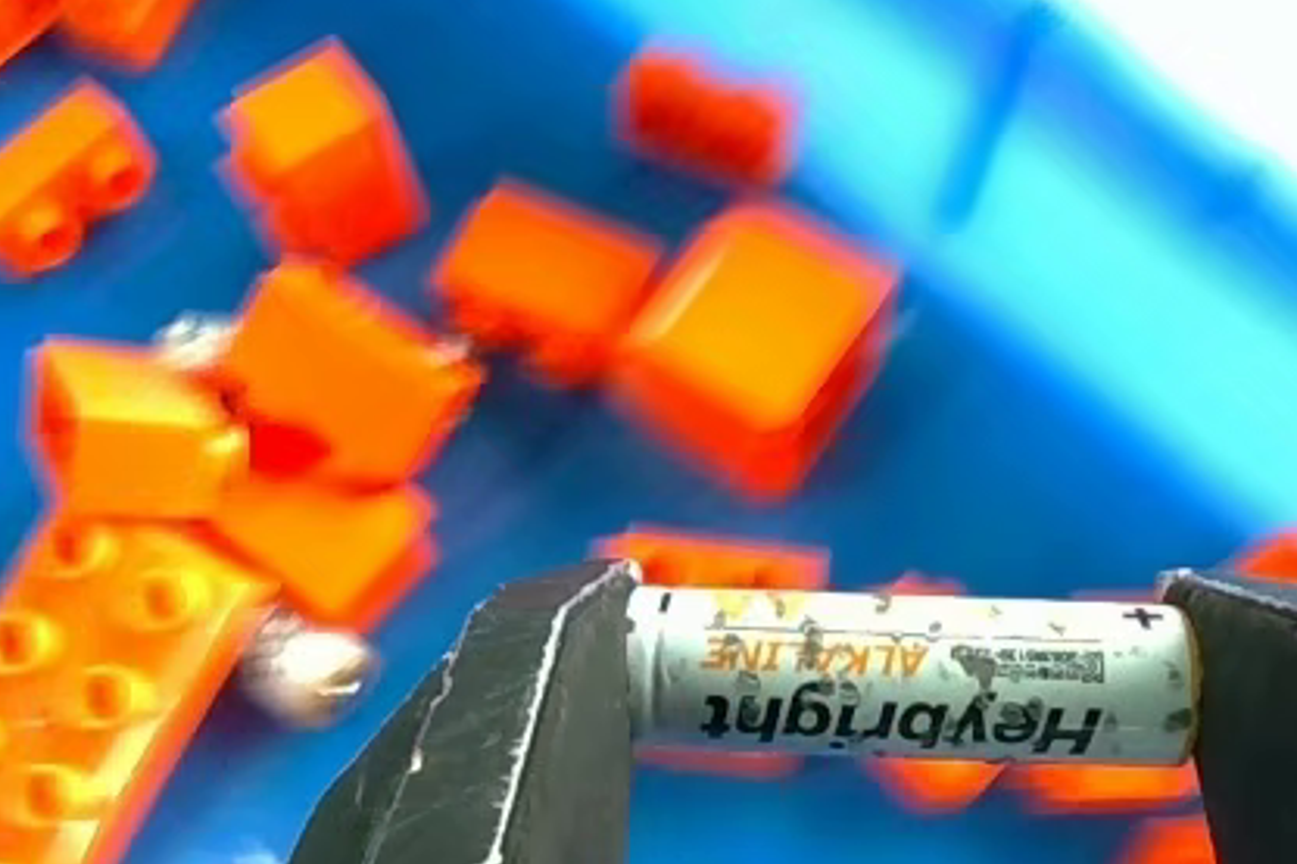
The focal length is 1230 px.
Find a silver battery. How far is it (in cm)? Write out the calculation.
Position in the image: (908, 681)
Edges: (907, 756), (913, 597)
Size in pixels = sqrt((913 - 907)^2 + (756 - 597)^2) = 159 px
True size: about 1.3 cm
Distance from the camera = focal length * true size / size in pixels = 1230 * 1.3 / 159 = 10.1 cm
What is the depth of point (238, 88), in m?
0.208
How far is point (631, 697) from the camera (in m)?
0.102
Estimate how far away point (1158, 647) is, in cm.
10.2
